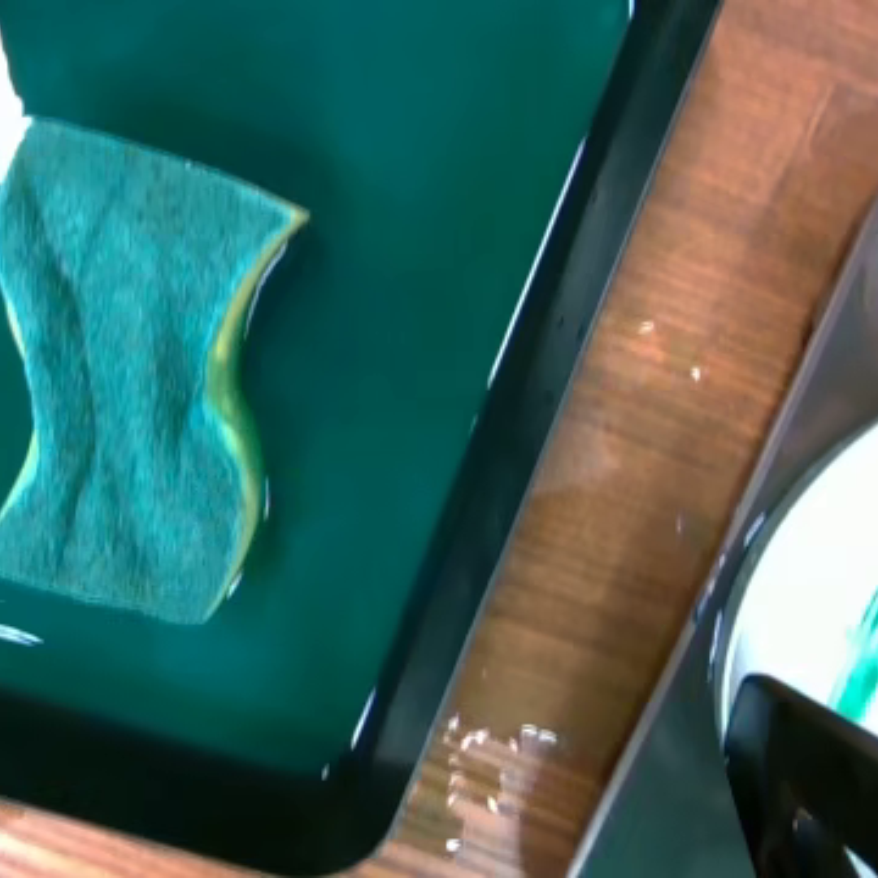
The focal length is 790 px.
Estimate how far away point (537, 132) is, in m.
0.219
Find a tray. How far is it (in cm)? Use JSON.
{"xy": [271, 801], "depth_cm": 23.3}
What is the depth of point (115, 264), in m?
0.186
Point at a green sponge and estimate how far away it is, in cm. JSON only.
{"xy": [140, 242], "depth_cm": 18.6}
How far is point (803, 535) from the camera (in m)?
0.237
